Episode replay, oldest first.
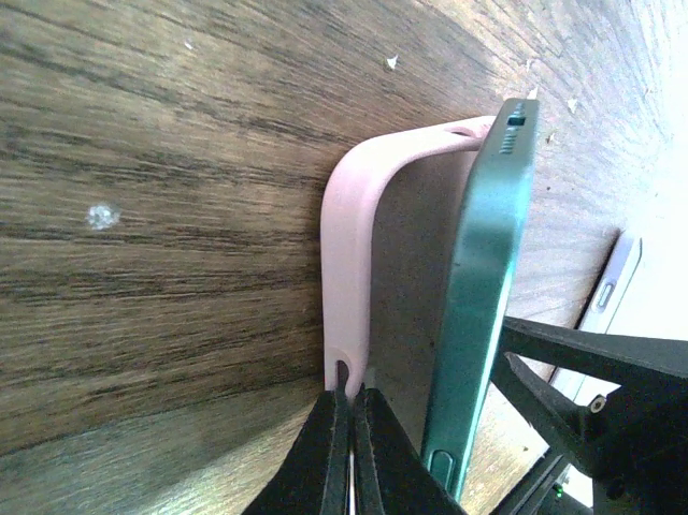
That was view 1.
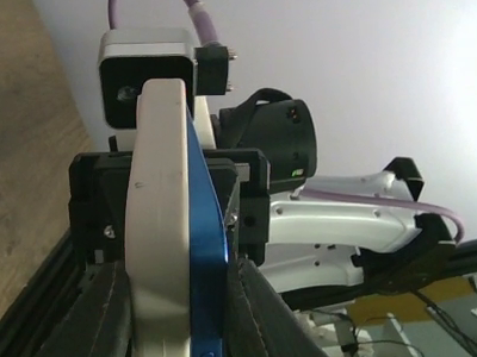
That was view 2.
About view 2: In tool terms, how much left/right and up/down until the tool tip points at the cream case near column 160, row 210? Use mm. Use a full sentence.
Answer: For a straight-on approach to the cream case near column 160, row 210, shift the end effector 3 mm left and 16 mm up.
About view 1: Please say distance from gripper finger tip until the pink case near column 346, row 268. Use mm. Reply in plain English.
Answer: Straight-line range from the fingertips to the pink case near column 346, row 268: 38 mm.
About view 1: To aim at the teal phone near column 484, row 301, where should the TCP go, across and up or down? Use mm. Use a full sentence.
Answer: To aim the arm at the teal phone near column 484, row 301, jog it 19 mm right and 41 mm up.
